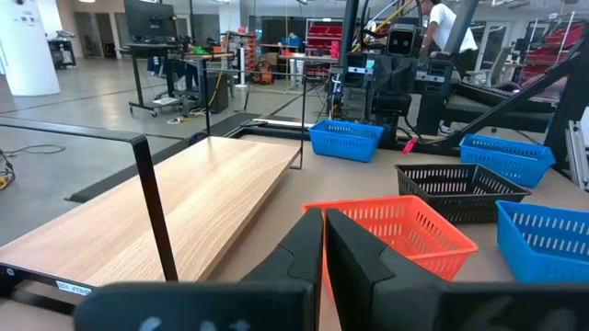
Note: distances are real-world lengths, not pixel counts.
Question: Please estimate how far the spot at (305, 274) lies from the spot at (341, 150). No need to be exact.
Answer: 64 centimetres

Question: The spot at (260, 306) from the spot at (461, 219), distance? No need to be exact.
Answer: 48 centimetres

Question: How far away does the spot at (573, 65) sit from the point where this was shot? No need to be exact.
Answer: 59 centimetres

